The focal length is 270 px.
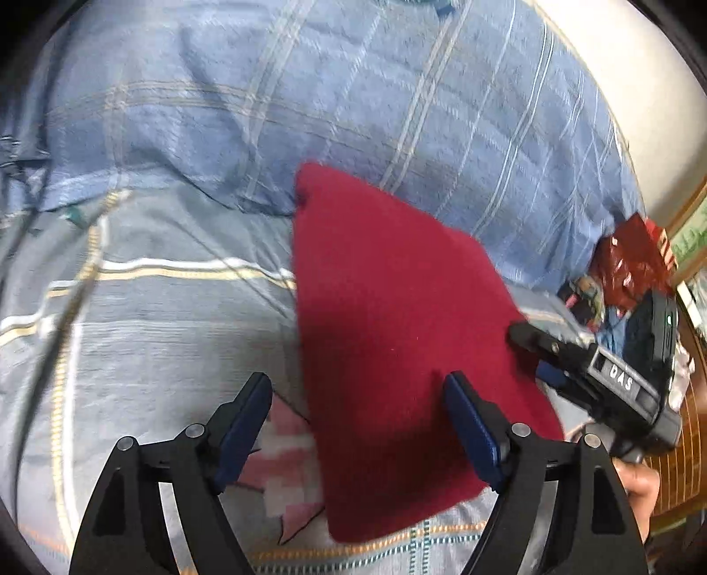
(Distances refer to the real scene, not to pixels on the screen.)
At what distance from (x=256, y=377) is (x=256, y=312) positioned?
8.7 centimetres

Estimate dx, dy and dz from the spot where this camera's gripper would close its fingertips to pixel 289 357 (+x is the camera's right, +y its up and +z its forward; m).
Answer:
(-0.044, -0.002, 0.044)

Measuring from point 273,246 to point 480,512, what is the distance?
283mm

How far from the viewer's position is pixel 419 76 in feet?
0.693

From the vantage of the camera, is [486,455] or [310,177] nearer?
[486,455]

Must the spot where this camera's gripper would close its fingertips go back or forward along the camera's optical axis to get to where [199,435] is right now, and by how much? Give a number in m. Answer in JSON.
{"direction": "back", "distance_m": 0.064}

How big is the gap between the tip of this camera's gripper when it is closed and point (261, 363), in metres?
0.068

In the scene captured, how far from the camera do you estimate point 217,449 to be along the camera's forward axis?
0.209 feet

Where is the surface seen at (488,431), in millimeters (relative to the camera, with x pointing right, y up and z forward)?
(42, -42, 74)

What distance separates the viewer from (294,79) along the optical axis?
17.9 centimetres

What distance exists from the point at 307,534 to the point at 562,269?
0.634m

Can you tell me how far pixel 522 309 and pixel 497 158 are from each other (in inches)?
9.31

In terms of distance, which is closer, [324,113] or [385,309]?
[385,309]

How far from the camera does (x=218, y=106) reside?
171 millimetres

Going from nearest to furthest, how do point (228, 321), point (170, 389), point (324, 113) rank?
point (170, 389) → point (228, 321) → point (324, 113)

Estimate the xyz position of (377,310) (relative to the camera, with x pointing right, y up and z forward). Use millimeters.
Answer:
(12, -5, 153)

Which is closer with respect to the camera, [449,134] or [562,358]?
[562,358]

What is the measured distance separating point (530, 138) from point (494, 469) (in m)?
0.415

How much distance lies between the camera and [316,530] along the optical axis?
10.6 cm

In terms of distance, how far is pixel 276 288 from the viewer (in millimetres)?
202

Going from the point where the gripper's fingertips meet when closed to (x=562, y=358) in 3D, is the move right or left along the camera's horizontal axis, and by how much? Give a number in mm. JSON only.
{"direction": "right", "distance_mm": 136}

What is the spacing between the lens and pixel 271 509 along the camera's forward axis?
0.107m

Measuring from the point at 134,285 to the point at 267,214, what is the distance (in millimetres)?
150

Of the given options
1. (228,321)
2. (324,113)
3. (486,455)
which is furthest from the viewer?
(324,113)

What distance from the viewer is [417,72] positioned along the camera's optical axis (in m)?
0.208

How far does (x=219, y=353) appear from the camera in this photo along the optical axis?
15.4 centimetres

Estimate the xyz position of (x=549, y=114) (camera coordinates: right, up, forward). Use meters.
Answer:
(0.289, 0.280, 0.259)
